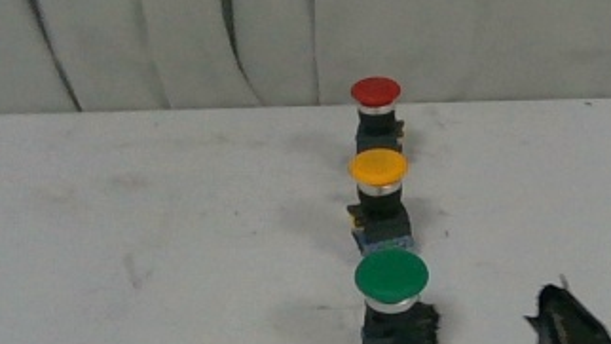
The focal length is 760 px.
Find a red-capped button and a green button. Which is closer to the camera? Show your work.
Red-capped button: pixel (378, 90), depth ≈ 57.3 cm
Green button: pixel (389, 274), depth ≈ 38.4 cm
Compare the depths: 38.4 < 57.3
Closer to the camera: green button
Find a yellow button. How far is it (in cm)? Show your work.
Pixel: (378, 166)
Edges: (350, 168), (407, 168)
Span in the image = 407 − 350 = 57 px
Actual span ≈ 3.6 cm
Depth = focal length × actual span ÷ span in the image = 760 × 3.6 ÷ 57 = 48.0 cm
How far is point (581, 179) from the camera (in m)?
0.595
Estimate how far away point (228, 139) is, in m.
0.663
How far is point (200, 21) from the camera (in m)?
0.644
